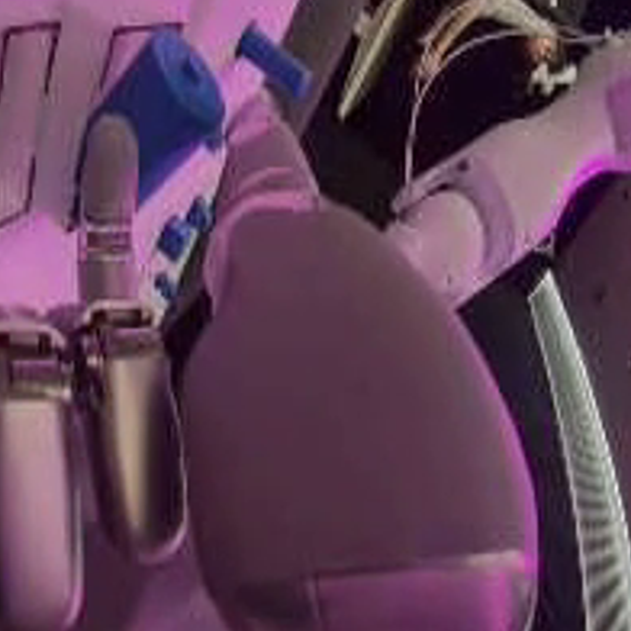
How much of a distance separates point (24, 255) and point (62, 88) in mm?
71

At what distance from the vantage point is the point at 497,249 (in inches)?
16.78

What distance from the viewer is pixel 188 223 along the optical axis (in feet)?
0.969

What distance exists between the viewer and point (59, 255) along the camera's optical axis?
170 mm

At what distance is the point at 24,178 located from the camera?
10.5cm

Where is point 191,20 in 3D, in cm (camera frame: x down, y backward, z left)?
(-10.4, -16.6, 4.9)

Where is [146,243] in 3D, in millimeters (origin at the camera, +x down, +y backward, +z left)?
(-38, -265, 109)

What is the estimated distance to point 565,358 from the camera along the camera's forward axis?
9.117 ft

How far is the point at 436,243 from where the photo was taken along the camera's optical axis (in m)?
0.398

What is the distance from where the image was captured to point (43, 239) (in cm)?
15.0

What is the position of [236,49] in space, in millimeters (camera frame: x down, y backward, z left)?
(-120, -225, 40)

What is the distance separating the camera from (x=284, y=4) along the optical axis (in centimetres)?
26.9

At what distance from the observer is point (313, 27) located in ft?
1.295

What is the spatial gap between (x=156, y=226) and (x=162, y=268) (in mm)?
55
